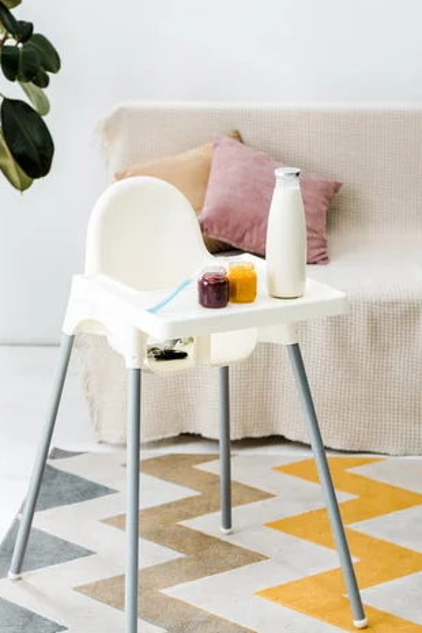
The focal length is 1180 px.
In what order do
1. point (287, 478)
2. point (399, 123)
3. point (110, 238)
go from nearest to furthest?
1. point (110, 238)
2. point (287, 478)
3. point (399, 123)

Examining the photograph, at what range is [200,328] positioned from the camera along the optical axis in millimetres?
1923

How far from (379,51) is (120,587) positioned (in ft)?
6.70

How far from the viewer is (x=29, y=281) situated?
3.86 m

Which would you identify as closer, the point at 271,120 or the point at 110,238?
the point at 110,238

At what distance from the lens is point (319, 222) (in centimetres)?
330

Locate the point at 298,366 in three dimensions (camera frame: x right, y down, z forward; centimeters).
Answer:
(16, 9, 212)

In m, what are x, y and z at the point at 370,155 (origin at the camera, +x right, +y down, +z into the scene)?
(0.47, -0.48, 3.48)

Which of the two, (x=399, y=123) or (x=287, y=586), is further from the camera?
(x=399, y=123)

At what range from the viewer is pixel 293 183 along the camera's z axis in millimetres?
2035

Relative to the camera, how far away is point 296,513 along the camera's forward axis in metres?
2.65

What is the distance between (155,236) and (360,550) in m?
0.79

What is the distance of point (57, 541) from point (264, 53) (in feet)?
5.98

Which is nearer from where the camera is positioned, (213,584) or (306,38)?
(213,584)

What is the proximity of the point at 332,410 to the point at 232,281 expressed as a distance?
106 centimetres

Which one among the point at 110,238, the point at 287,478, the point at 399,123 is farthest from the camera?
the point at 399,123

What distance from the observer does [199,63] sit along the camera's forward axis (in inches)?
146

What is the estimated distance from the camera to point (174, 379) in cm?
302

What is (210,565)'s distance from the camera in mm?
2401

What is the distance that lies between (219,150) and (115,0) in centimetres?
67

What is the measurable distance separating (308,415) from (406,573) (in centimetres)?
48

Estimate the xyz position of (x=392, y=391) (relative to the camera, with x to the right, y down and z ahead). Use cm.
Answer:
(46, 19, 296)

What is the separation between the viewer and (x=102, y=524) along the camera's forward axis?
8.46 ft
